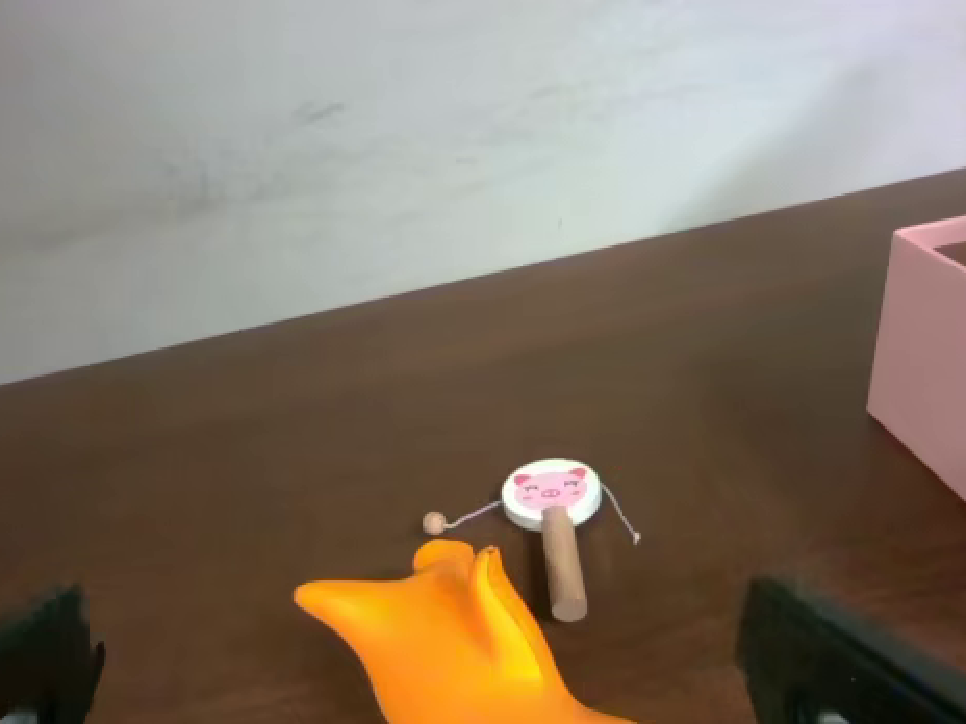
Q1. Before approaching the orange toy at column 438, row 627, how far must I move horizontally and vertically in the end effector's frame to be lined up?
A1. Right by 0.5cm; down by 10.3cm.

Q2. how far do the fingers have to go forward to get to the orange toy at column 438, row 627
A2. Approx. 9.5cm.

